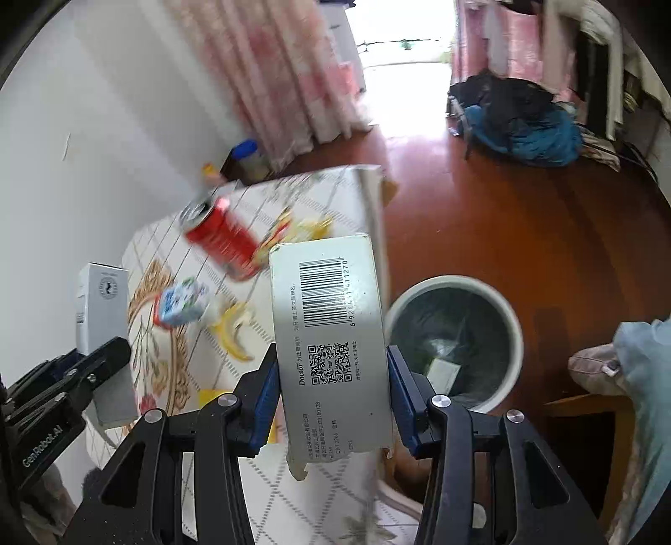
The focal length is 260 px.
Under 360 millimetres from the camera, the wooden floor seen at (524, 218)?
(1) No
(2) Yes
1

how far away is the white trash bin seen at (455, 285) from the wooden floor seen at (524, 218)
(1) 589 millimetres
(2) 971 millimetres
1

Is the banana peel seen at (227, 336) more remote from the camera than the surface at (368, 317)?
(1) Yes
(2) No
1

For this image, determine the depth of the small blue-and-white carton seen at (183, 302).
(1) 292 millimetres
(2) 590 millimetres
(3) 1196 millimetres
1

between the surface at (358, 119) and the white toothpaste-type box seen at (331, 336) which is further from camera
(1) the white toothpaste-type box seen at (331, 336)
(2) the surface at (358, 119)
2

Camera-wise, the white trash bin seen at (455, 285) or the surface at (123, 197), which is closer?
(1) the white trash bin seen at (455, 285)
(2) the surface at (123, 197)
1

